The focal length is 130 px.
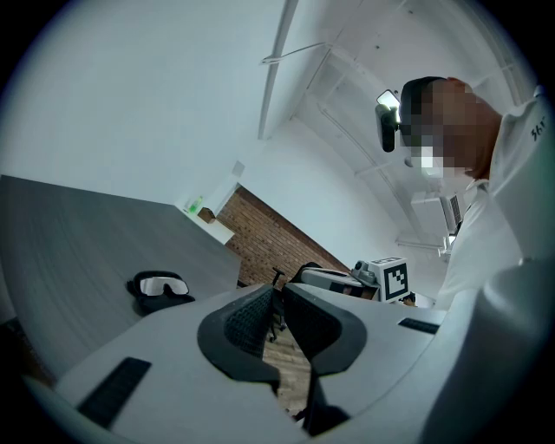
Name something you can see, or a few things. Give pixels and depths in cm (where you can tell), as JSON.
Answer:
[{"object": "glasses", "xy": [159, 284]}, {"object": "case", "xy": [164, 301], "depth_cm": 24.9}]

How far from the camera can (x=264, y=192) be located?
6.749 feet

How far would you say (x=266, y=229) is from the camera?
2260 mm

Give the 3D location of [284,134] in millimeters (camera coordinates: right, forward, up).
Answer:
(136, 2051, 1524)

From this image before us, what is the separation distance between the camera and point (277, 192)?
209.6 cm

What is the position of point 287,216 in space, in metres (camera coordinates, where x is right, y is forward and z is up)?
(0.186, 2.159, 0.090)

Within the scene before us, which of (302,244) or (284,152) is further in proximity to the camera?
(302,244)

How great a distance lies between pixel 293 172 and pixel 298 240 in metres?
1.221

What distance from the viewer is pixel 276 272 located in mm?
2335

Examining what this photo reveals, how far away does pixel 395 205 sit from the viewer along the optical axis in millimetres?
2288

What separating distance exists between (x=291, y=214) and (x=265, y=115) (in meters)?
1.478

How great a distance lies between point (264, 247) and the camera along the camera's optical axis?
2.269m

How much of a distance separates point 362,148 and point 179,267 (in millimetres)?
2859

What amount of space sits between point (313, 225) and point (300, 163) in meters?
1.097

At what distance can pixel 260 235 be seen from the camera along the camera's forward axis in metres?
2.246

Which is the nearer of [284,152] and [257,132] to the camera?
[257,132]

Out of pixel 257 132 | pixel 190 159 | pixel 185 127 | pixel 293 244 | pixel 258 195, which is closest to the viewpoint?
pixel 185 127

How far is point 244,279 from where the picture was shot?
223.8 centimetres
